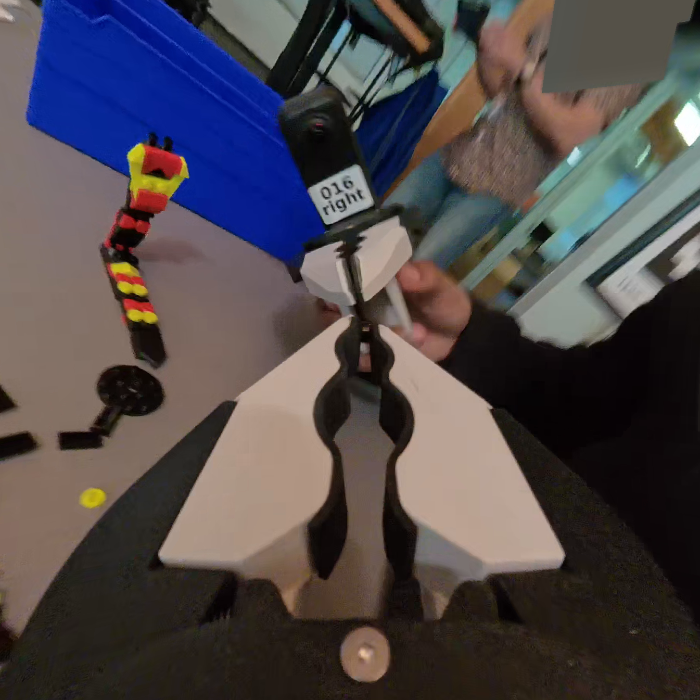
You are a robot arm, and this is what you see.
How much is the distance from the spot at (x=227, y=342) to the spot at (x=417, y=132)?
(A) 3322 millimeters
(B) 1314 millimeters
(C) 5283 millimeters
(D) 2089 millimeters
(D) 2089 millimeters
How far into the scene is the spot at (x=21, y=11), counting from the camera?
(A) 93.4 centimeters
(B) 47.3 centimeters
(B) 47.3 centimeters
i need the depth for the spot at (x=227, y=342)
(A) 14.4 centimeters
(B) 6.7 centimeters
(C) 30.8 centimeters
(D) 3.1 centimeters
(C) 30.8 centimeters
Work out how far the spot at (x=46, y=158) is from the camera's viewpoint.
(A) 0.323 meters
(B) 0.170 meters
(A) 0.323 meters
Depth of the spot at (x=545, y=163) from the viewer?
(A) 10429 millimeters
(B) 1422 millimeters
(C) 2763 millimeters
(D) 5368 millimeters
(B) 1422 millimeters
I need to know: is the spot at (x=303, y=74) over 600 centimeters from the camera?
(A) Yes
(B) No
(B) No
